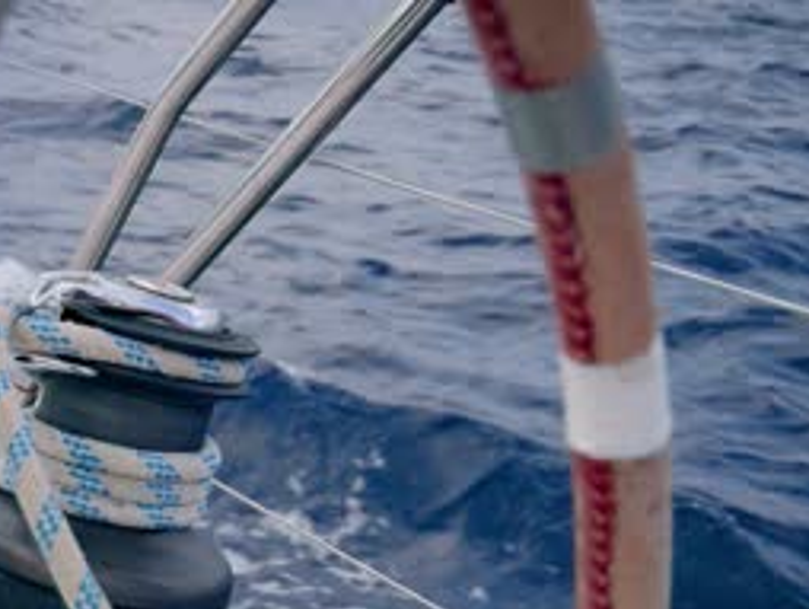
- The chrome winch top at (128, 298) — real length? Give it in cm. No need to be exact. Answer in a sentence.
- Judging from the image, the chrome winch top at (128, 298) is about 9 cm long.
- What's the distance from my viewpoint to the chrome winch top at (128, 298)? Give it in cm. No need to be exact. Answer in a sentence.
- Relative to the camera, the chrome winch top at (128, 298) sits at a depth of 94 cm.
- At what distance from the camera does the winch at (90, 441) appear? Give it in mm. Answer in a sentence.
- Seen from the camera, the winch at (90, 441) lies at a depth of 956 mm.
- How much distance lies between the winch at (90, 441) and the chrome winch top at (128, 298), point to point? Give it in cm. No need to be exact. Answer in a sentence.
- distance from the winch at (90, 441) to the chrome winch top at (128, 298) is roughly 7 cm
